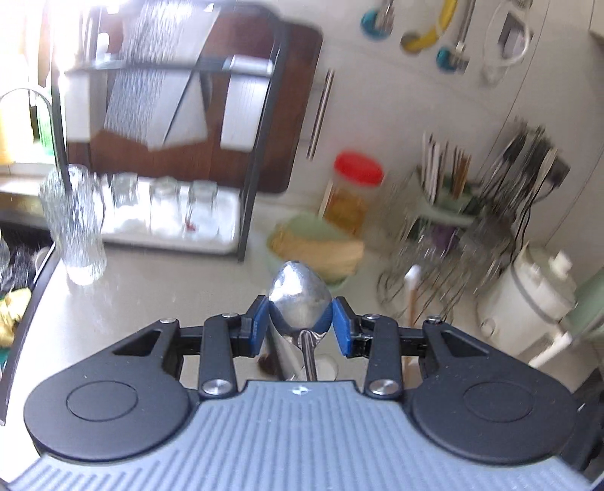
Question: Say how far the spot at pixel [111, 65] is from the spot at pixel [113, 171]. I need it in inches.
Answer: ~8.4 inches

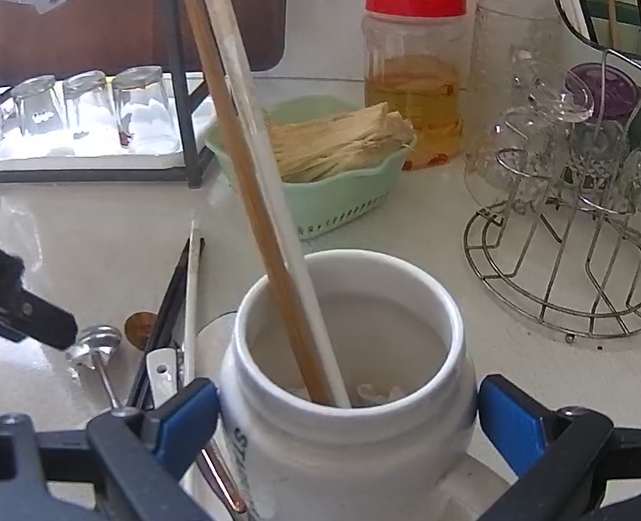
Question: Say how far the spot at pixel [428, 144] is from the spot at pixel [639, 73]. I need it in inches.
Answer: ~8.2 inches

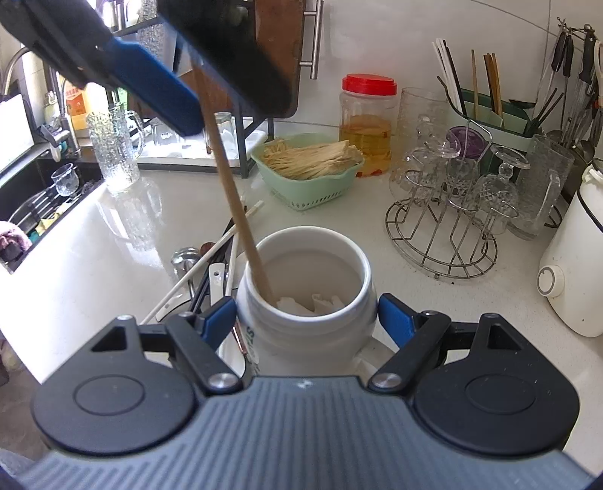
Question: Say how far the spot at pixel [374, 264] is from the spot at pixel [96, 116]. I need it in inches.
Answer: ~20.7 inches

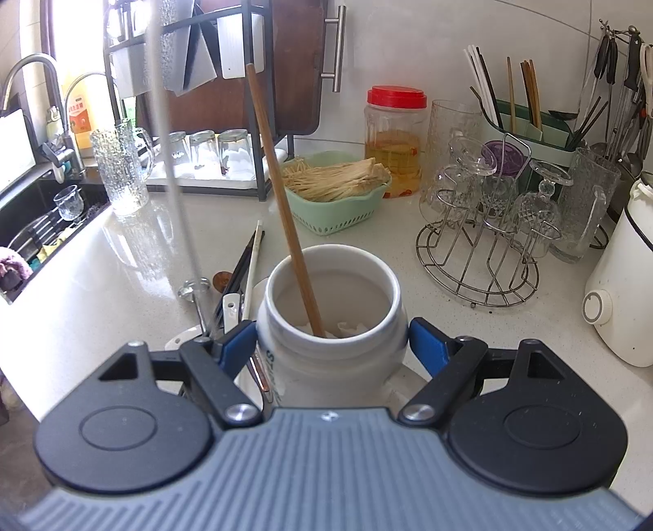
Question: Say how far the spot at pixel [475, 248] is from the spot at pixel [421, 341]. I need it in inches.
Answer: ~11.8 inches

